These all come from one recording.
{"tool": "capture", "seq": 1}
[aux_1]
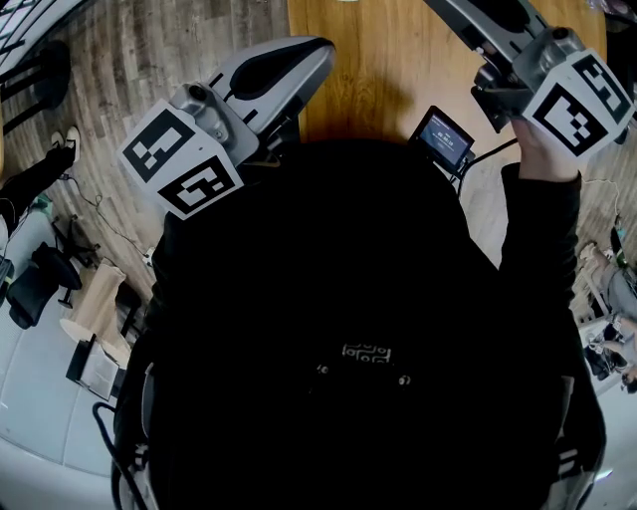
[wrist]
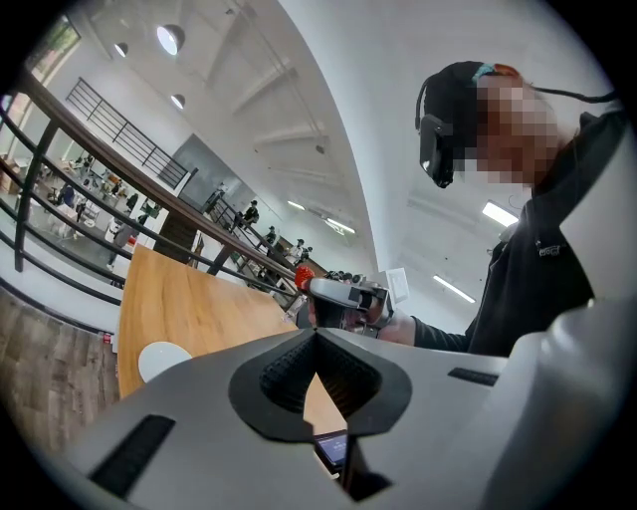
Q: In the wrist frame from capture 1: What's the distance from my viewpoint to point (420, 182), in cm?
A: The camera is 190.9 centimetres from point (420, 182).
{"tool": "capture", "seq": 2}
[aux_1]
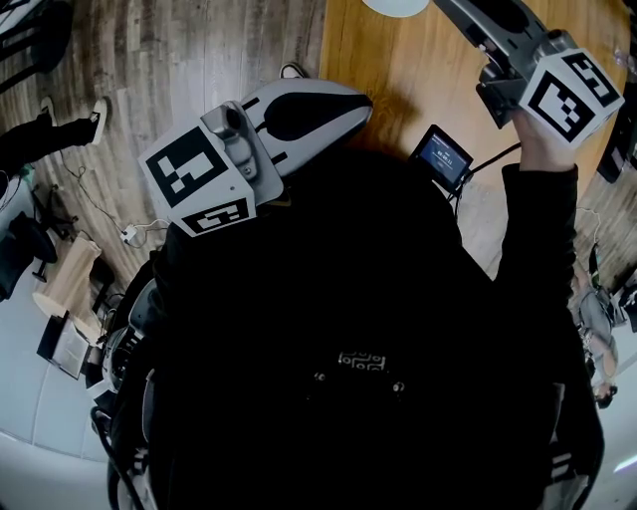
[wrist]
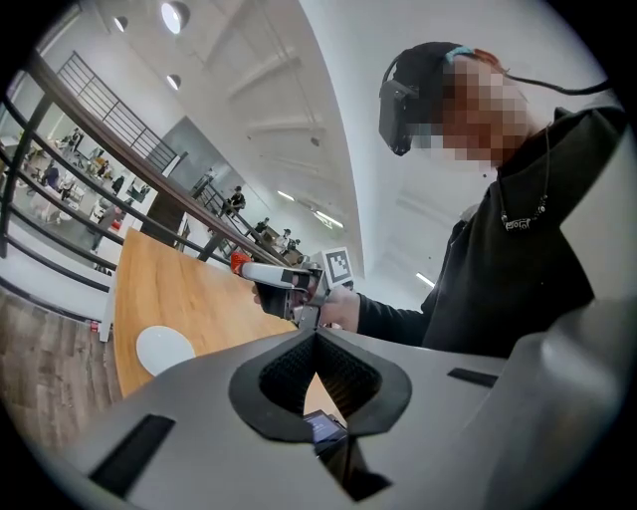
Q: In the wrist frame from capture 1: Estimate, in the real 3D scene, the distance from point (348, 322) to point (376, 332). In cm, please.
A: About 5.2 centimetres.
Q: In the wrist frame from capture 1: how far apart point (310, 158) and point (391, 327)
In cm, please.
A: ~391.1 centimetres
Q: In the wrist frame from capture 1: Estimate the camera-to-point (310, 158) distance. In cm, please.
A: It's 324.3 centimetres away.
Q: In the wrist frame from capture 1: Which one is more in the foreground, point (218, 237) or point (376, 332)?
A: I'd say point (376, 332).
